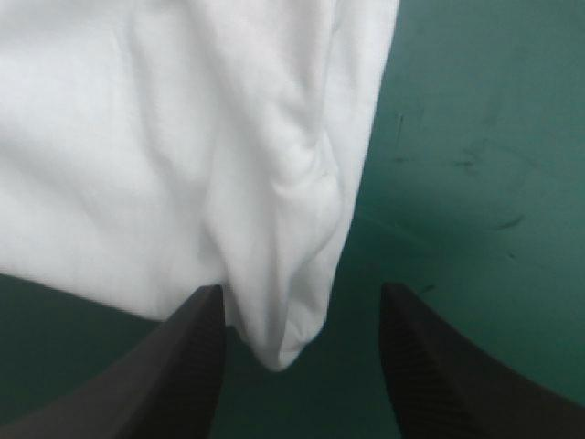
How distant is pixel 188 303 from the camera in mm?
107

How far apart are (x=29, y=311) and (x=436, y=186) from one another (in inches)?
5.80

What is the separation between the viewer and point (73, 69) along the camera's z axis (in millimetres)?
141

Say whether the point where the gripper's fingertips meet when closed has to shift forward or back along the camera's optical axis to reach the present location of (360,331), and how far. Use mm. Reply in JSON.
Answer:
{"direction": "forward", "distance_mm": 32}

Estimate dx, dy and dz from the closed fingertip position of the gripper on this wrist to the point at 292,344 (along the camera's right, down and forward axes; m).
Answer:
(-0.001, 0.015, 0.023)

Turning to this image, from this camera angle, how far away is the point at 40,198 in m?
0.147

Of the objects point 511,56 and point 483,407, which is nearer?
point 483,407

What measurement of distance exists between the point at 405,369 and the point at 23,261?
0.412 ft

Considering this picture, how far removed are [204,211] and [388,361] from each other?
70 mm

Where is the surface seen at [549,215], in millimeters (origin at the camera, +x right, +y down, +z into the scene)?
(81, 5, 143)

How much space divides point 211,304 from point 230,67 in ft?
0.219

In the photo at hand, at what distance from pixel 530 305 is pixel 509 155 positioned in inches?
1.96

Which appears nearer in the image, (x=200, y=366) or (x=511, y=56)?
(x=200, y=366)

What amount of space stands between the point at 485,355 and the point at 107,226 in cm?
11.6

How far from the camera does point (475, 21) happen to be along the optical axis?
0.447ft

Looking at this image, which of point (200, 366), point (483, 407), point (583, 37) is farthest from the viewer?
point (583, 37)

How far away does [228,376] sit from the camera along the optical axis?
0.528ft

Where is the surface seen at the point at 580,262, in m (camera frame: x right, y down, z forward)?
(0.092, 0.020, 0.145)

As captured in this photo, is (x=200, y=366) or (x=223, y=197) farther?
(x=223, y=197)

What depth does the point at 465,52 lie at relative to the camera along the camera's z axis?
0.452 feet

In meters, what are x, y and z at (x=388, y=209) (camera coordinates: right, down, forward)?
(0.031, 0.004, 0.147)

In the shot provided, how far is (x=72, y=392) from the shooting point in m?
0.073

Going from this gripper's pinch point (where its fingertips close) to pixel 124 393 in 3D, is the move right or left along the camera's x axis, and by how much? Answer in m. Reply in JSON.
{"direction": "left", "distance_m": 0.028}

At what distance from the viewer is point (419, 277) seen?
14.9 centimetres

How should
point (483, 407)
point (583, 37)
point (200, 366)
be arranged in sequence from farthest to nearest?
1. point (583, 37)
2. point (200, 366)
3. point (483, 407)

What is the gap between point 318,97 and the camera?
12.9cm

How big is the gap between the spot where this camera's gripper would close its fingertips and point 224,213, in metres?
0.039
